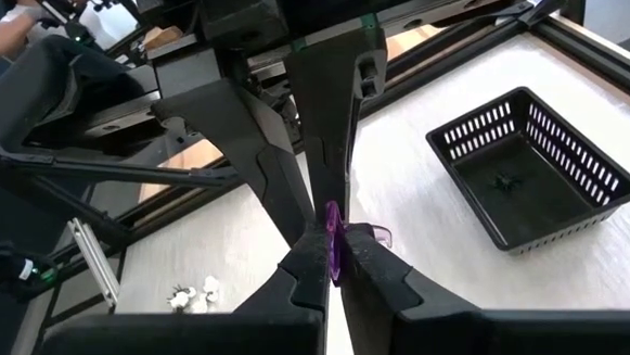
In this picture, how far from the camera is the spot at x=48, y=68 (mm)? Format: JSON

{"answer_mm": 110}

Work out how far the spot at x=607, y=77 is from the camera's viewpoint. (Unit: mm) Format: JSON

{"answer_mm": 393}

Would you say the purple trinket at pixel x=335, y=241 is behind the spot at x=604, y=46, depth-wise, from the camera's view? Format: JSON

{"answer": false}

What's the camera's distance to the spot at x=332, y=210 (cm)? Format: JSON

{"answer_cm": 11.3}

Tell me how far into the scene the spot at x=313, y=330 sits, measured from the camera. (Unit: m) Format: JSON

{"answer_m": 0.035}

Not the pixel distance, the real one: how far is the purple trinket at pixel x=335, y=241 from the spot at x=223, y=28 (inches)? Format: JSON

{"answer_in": 2.7}

